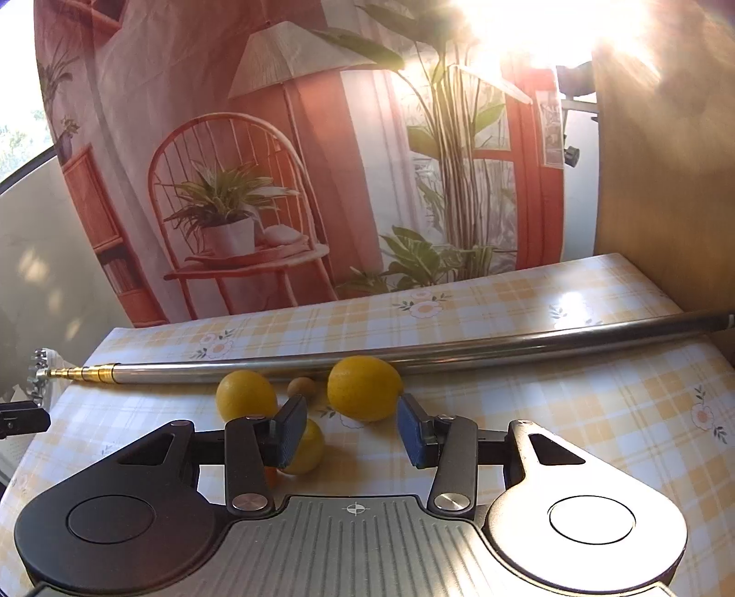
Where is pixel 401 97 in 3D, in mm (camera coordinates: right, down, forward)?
(87, -394, 508)

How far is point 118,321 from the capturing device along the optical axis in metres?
1.168

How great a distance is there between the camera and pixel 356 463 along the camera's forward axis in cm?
26.0

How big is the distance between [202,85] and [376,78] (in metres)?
0.349

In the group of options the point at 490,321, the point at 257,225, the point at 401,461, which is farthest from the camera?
the point at 257,225

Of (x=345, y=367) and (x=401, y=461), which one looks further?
(x=345, y=367)

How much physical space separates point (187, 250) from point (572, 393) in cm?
84.5

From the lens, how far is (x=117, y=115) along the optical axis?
0.573m

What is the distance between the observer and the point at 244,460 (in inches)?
2.89

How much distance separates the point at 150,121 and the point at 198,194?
0.225 m

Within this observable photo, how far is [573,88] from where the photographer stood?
1.768 feet

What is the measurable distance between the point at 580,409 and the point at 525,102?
0.526m

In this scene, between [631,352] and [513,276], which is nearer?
[631,352]

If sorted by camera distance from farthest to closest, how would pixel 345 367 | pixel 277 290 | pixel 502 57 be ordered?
1. pixel 277 290
2. pixel 502 57
3. pixel 345 367

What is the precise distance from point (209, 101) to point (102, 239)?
21.58 inches

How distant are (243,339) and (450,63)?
0.560 meters

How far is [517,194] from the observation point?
0.564m

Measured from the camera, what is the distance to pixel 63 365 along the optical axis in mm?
541

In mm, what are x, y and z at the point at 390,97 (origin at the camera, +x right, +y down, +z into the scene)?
(68, -395, 512)

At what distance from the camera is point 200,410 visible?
345mm

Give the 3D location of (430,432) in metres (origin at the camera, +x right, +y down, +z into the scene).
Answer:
(0.024, 0.034, 0.103)

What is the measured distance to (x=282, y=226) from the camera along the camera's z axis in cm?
71.3

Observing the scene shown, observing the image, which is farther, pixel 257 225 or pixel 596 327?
pixel 257 225
